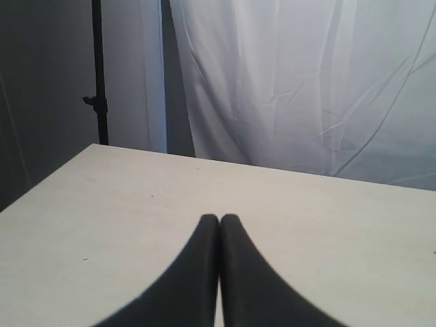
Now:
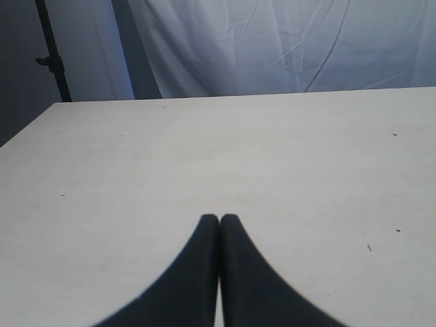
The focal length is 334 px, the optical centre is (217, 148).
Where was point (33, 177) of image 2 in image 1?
[58, 229]
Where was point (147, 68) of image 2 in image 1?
[184, 116]
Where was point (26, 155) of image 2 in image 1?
[55, 201]
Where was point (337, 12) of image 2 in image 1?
[384, 101]
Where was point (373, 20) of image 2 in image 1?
[421, 115]
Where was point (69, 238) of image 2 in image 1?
[81, 316]
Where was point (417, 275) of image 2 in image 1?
out of view
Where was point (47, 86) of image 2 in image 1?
[87, 115]
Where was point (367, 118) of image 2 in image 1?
[406, 224]
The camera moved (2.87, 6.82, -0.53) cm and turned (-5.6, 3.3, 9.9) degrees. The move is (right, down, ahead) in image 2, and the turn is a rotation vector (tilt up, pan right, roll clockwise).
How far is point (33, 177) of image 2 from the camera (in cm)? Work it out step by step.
In image 1: (58, 229)
Lens distortion: small
Corrected for the turn = (58, 229) rotated by (5.6, -3.3, -9.9) degrees = (52, 225)
Parallax in y = 225 - 177 = 48 px
Pixels from centre = 225 - 148 = 77 px
Depth = (focal length * move down - pixels from centre * move ahead) / parallax = (334 * 6.82 - 77 * (-0.53)) / 48 = (2277.88 - (-40.81)) / 48 = 2318.69 / 48 = 48.3 cm
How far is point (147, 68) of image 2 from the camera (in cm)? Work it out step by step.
In image 1: (184, 116)
Lens distortion: small
Corrected for the turn = (184, 116) rotated by (5.6, -3.3, -9.9) degrees = (156, 90)
Parallax in y = 90 - 68 = 22 px
Pixels from centre = 90 - 148 = -58 px
Depth = (focal length * move down - pixels from centre * move ahead) / parallax = (334 * 6.82 - (-58) * (-0.53)) / 22 = (2277.88 - 30.74) / 22 = 2247.14 / 22 = 102.1 cm
